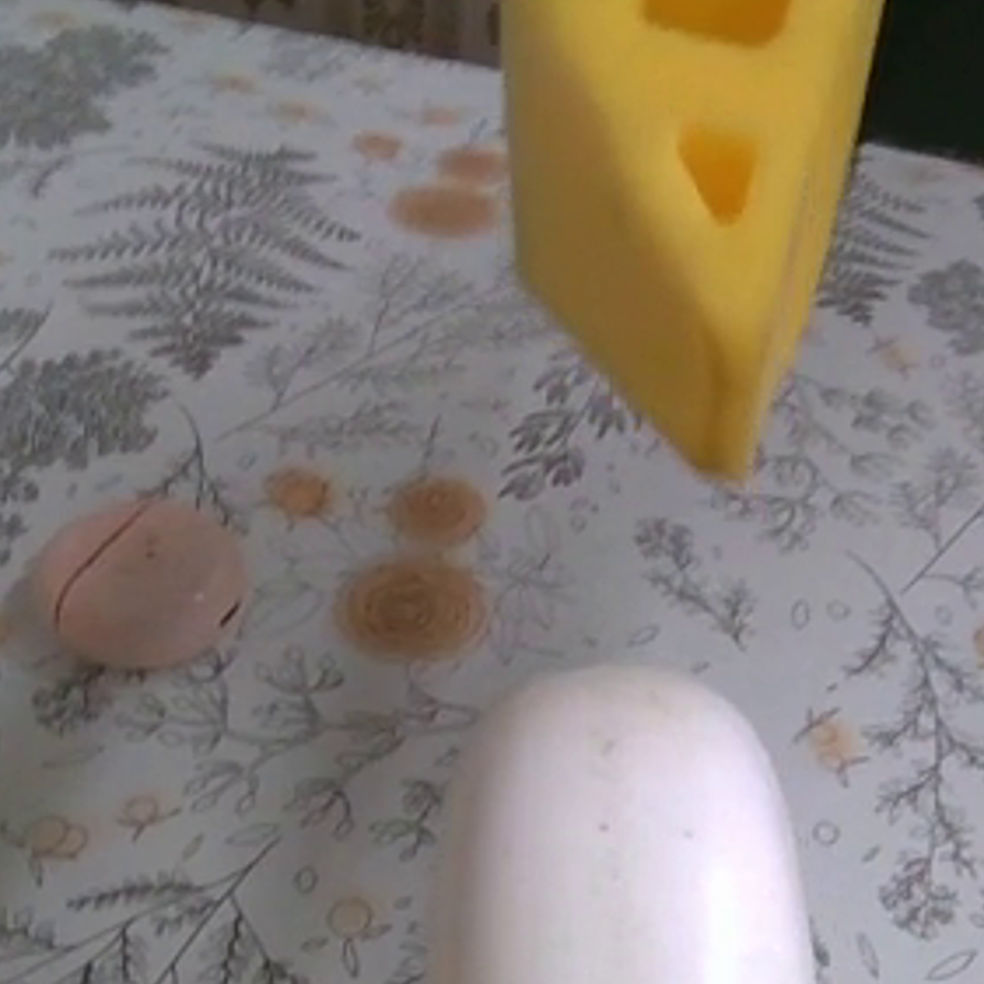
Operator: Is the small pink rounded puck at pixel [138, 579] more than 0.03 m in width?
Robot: Yep.
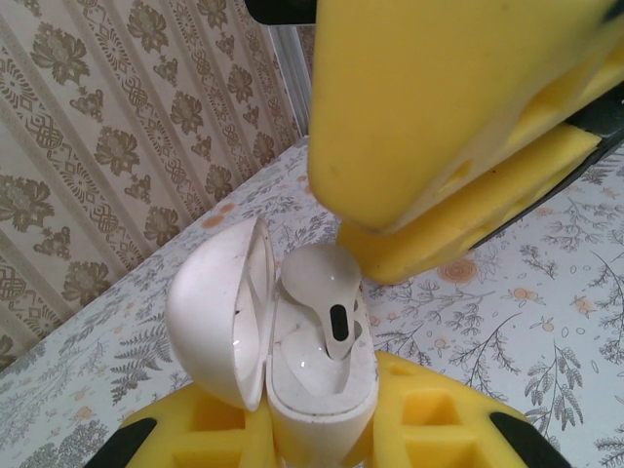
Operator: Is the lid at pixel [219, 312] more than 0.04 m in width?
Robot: Nope.
